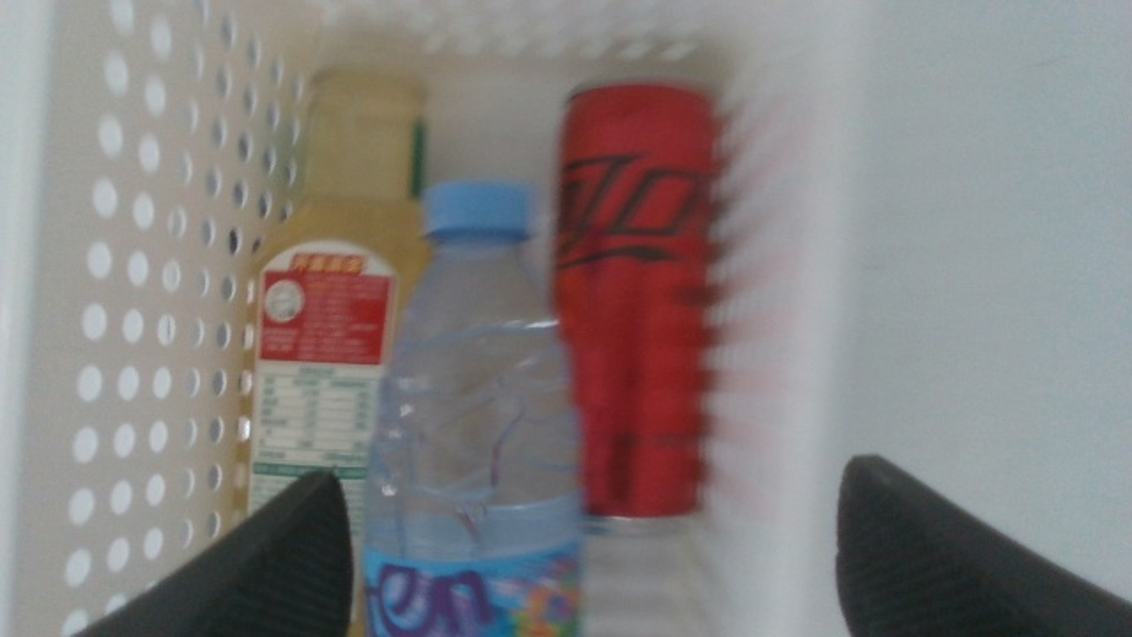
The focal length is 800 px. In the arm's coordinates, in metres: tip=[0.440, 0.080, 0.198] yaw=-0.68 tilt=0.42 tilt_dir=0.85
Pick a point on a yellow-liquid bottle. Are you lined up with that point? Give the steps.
Yellow-liquid bottle: at (328, 319)
Going straight down, the gripper lands at: (576, 448)
Error right in the picture ≈ -0.078 m
Error up in the picture ≈ 0.041 m
Picture right, in the arm's axes = (cos(yaw), sin(yaw)) = (cos(-0.68), sin(-0.68)) = (0.778, -0.629)
Picture up, in the arm's axes = (-sin(yaw), cos(yaw)) = (0.629, 0.778)
Move = error right × picture right + error up × picture up = -0.078 × (0.778, -0.629) + 0.041 × (0.629, 0.778) = (-0.035, 0.081) m
Goal = tip + move = (0.440, 0.080) + (-0.035, 0.081) = (0.405, 0.161) m
Length of the move = √((-0.035)² + 0.081²) = 0.088 m
Lined up (within 0.02 m)? 0.088 ≥ 0.02, so no
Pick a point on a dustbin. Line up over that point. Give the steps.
Dustbin: at (107, 266)
Going straight down, the gripper lands at: (576, 448)
Error right in the picture ≈ -0.117 m
Error up in the picture ≈ 0.052 m
Picture right, in the arm's axes = (cos(yaw), sin(yaw)) = (cos(-0.68), sin(-0.68)) = (0.778, -0.629)
Picture up, in the arm's axes = (-sin(yaw), cos(yaw)) = (0.629, 0.778)
Move = error right × picture right + error up × picture up = -0.117 × (0.778, -0.629) + 0.052 × (0.629, 0.778) = (-0.058, 0.114) m
Goal = tip + move = (0.440, 0.080) + (-0.058, 0.114) = (0.382, 0.194) m
Length of the move = √((-0.058)² + 0.114²) = 0.128 m
Lined up before the move (within 0.02 m)? 0.128 ≥ 0.02, so no
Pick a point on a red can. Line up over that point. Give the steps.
Red can: at (634, 283)
Going straight down, the gripper lands at: (576, 448)
Error right in the picture ≈ 0.021 m
Error up in the picture ≈ 0.049 m
Picture right, in the arm's axes = (cos(yaw), sin(yaw)) = (cos(-0.68), sin(-0.68)) = (0.778, -0.629)
Picture up, in the arm's axes = (-sin(yaw), cos(yaw)) = (0.629, 0.778)
Move = error right × picture right + error up × picture up = 0.021 × (0.778, -0.629) + 0.049 × (0.629, 0.778) = (0.047, 0.025) m
Goal = tip + move = (0.440, 0.080) + (0.047, 0.025) = (0.487, 0.105) m
Length of the move = √(0.047² + 0.025²) = 0.053 m
Lined up before the move (within 0.02 m)? 0.053 ≥ 0.02, so no
